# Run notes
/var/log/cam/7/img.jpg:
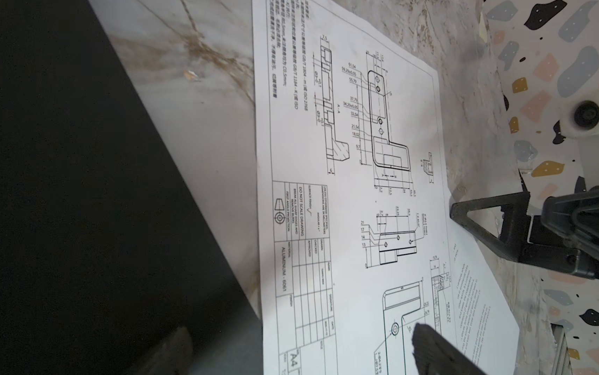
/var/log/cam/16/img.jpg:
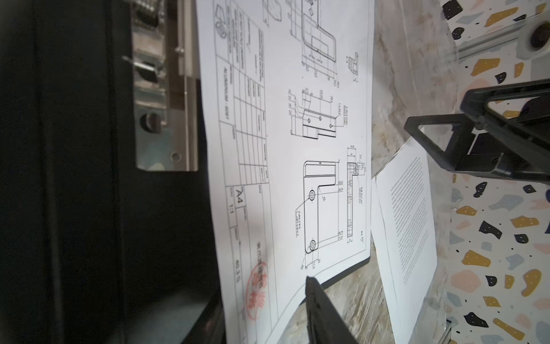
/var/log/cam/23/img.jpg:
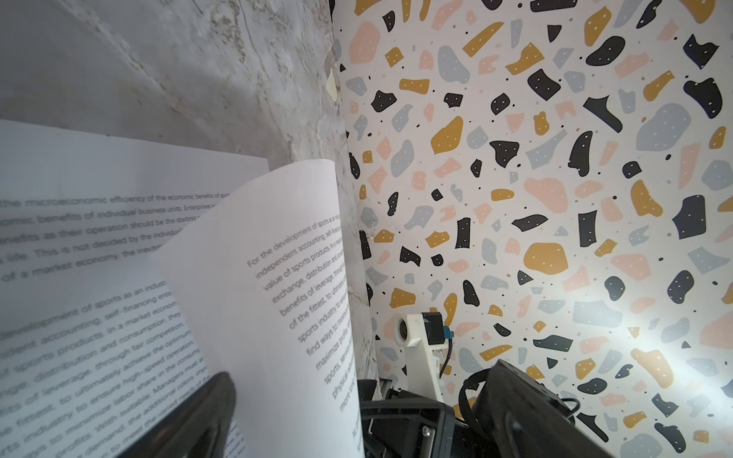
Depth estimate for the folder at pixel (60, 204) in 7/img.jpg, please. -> Looks like 7.8 centimetres.
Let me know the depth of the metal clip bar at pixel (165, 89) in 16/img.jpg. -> I'd say 8.8 centimetres.
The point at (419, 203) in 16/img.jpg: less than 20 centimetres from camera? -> nope
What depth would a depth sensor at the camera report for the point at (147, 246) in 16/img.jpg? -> Roughly 8.8 centimetres.
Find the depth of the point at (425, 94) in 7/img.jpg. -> The camera is 23.7 centimetres from the point at (425, 94) in 7/img.jpg.
